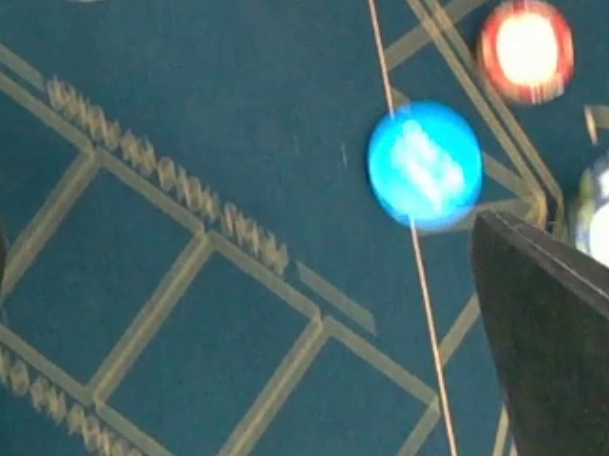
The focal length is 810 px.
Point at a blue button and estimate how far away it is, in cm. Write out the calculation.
Pixel: (422, 164)
Edges: (425, 104), (425, 229)
Apparent size = 229 − 104 = 125 px
Actual size ≈ 5.6 cm
Distance = focal length × actual size ÷ apparent size = 810 × 5.6 ÷ 125 = 36.3 cm
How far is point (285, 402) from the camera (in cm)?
35.0
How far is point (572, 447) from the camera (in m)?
0.105
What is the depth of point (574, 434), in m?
0.104
